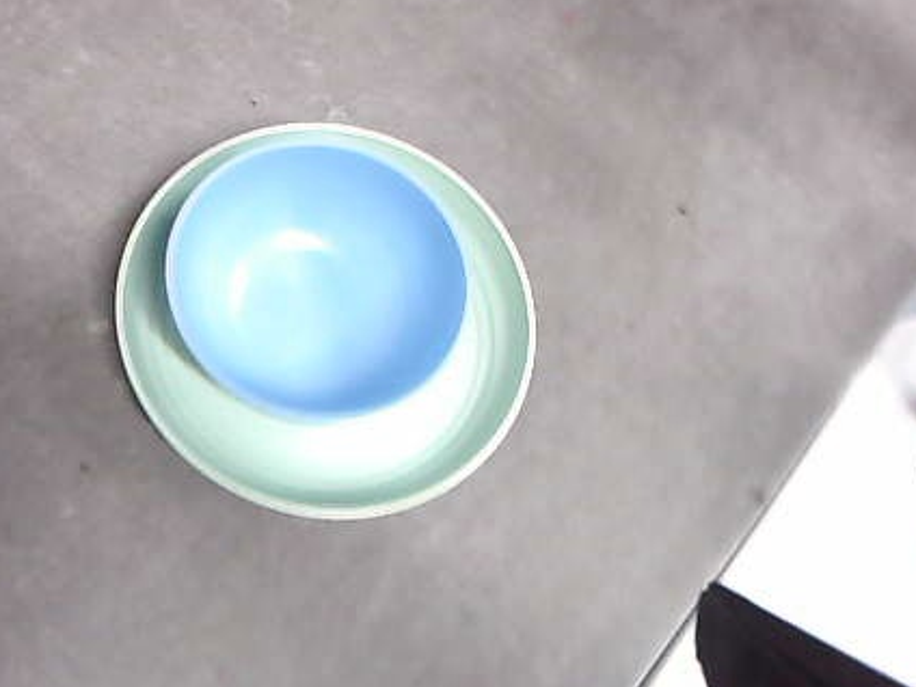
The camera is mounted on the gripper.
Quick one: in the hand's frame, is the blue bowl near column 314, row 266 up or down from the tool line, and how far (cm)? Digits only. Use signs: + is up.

-4.6

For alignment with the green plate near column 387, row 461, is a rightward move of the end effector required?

Yes

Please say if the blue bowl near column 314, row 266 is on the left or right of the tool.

left

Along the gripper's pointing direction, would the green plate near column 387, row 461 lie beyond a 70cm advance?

No

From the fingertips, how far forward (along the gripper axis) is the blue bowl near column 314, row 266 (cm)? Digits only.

37.4

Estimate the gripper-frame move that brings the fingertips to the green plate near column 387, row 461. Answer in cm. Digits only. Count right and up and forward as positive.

2.3, -12.9, 32.0

